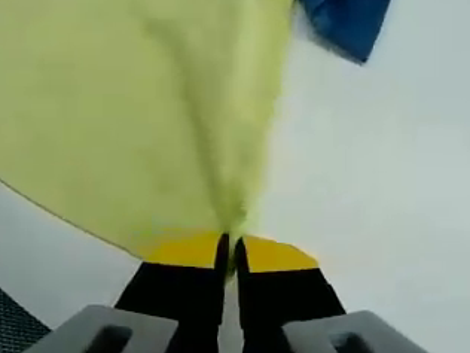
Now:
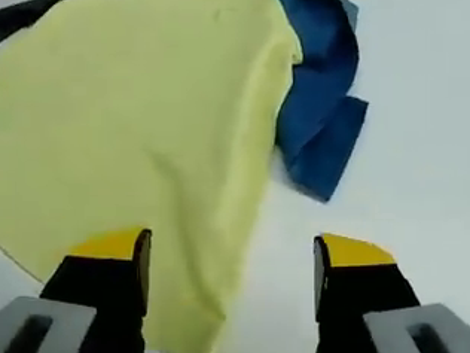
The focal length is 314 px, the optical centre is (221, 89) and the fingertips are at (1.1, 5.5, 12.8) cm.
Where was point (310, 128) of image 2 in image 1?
out of view
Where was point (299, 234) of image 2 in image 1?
[334, 103]
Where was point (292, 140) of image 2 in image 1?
out of view
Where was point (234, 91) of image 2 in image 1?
out of view
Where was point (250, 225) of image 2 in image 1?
[274, 93]
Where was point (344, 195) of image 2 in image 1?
[382, 56]
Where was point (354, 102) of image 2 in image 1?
out of view
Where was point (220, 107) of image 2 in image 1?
out of view
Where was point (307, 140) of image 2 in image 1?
out of view
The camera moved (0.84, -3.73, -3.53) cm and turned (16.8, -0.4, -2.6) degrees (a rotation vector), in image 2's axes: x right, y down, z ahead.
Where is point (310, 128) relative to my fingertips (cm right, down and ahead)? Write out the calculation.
In image 1: out of view, so can't triangulate
Estimated depth: about 21.8 cm
Right of the camera: about 6.4 cm
Down from the camera: about 2.8 cm
Offset = (right, down, depth) - fingertips = (6.4, 2.8, 21.8) - (1.1, 5.5, 12.8) = (5.3, -2.7, 9.0) cm
Would the fingertips close on that exact spot? no
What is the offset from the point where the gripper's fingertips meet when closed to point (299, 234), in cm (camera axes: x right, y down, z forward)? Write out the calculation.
In image 1: (334, 103)
Lens distortion: too large to triangulate
Estimated depth: about 17.3 cm
Right of the camera: about 4.8 cm
Down from the camera: about 8.9 cm
Offset = (right, down, depth) - fingertips = (4.8, 8.9, 17.3) - (1.1, 5.5, 12.8) = (3.7, 3.4, 4.5) cm
Would the fingertips close on that exact spot? no
